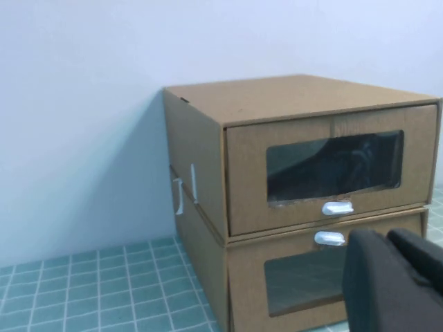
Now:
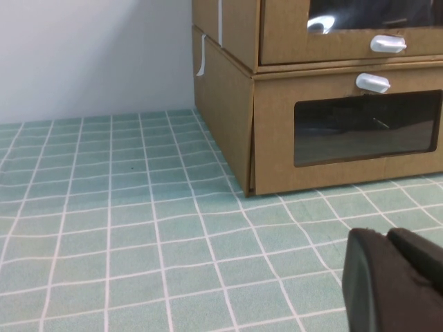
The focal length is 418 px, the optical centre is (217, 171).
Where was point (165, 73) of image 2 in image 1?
[148, 207]
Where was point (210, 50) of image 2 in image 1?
[187, 198]
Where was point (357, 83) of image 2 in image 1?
[316, 240]
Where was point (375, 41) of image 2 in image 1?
[326, 207]
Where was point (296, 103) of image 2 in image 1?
[265, 262]
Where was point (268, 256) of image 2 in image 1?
out of view
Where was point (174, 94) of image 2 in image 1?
[156, 224]
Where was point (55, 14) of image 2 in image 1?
[46, 168]
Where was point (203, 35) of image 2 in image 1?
[180, 181]
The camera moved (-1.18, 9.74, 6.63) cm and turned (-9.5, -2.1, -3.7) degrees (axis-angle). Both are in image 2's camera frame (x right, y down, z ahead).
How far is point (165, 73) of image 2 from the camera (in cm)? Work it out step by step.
Match in image 1: (148, 207)
Lens distortion: small
Without the rotation = (148, 207) rotated by (9.5, 2.1, 3.7) degrees = (164, 134)
Parallax in y = 134 - 73 = 61 px
Pixels from centre = 134 - 171 = -37 px
Depth = (focal length * move down - pixels from centre * move ahead) / parallax = (418 * 9.74 - (-37) * 6.63) / 61 = (4071.32 - (-245.31)) / 61 = 4316.63 / 61 = 70.8 cm
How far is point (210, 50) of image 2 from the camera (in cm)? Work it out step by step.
Match in image 1: (187, 198)
Lens distortion: small
Without the rotation = (187, 198) rotated by (9.5, 2.1, 3.7) degrees = (203, 127)
Parallax in y = 127 - 50 = 77 px
Pixels from centre = 127 - 171 = -44 px
Depth = (focal length * move down - pixels from centre * move ahead) / parallax = (418 * 9.74 - (-44) * 6.63) / 77 = (4071.32 - (-291.72)) / 77 = 4363.04 / 77 = 56.7 cm
